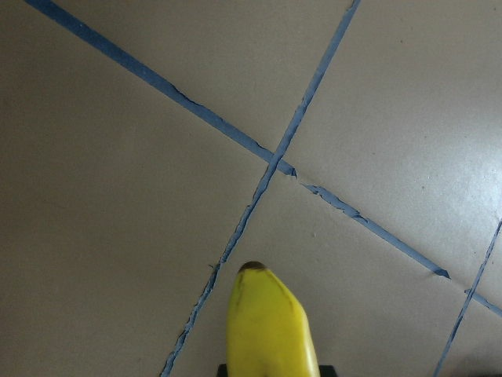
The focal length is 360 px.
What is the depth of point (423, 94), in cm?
41.8
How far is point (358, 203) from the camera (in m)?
0.394
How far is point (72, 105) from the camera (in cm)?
25.2
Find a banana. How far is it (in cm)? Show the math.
Location: (269, 339)
Opposite edges: (227, 319), (307, 319)
Size in pixels = 307 - 227 = 80 px
Physical size ≈ 3.0 cm
Distance from the camera = focal length * physical size / size in pixels = 360 * 3.0 / 80 = 13.5 cm
